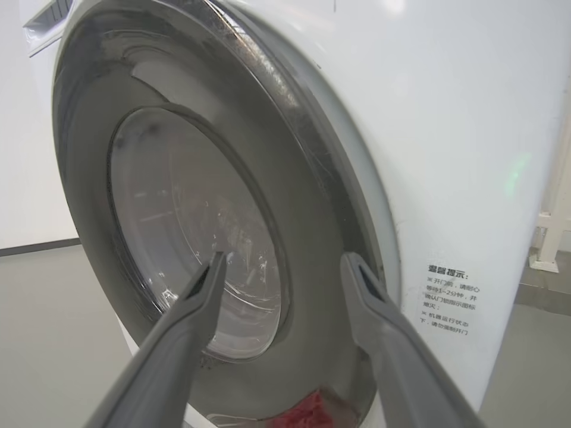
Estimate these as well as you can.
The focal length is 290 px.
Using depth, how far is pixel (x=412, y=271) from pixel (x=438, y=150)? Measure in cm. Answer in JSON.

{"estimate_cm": 7.7}

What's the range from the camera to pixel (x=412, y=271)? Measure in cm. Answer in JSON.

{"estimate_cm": 18.9}

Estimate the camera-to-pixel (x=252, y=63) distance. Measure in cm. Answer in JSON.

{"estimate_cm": 15.9}

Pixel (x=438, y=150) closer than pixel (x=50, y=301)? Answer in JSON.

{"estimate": true}

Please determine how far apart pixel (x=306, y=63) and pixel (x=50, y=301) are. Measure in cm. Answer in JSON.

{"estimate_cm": 121.8}

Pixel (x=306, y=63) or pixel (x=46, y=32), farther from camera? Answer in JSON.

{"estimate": "pixel (x=46, y=32)"}

